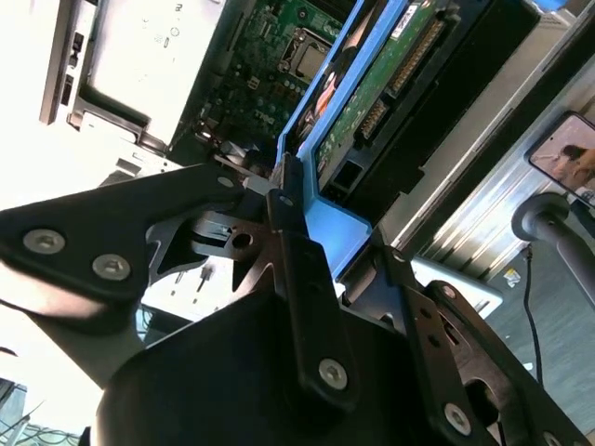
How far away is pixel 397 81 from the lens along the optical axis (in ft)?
0.368

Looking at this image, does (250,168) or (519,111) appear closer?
(519,111)

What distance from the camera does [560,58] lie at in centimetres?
27.5

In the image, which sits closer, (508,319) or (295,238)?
(295,238)

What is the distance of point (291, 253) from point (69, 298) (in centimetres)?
4.6

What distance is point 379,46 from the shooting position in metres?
0.136

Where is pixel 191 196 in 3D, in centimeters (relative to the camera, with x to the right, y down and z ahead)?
(-2.7, -0.6, 9.6)

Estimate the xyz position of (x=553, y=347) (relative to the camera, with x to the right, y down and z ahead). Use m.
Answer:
(1.365, 0.676, 1.930)

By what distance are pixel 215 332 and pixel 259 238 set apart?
4.6 centimetres

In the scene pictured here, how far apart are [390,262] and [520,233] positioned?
53.8 cm

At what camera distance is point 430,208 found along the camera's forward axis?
0.345 metres

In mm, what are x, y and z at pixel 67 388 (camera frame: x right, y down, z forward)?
(-39, 29, 62)

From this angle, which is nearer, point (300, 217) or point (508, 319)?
point (300, 217)

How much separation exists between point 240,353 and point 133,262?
2.7 centimetres

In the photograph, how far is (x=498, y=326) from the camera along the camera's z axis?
6.170ft

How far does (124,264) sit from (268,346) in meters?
0.032

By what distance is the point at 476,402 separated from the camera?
0.315ft

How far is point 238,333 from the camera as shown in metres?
0.071

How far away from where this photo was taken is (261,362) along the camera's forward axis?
6.7 cm

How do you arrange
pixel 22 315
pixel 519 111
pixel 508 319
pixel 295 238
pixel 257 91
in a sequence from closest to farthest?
pixel 22 315, pixel 295 238, pixel 519 111, pixel 257 91, pixel 508 319

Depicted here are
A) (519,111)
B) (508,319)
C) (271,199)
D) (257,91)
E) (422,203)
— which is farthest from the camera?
(508,319)

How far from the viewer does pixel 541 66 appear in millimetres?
281

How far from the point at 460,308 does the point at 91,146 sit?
1.049 feet
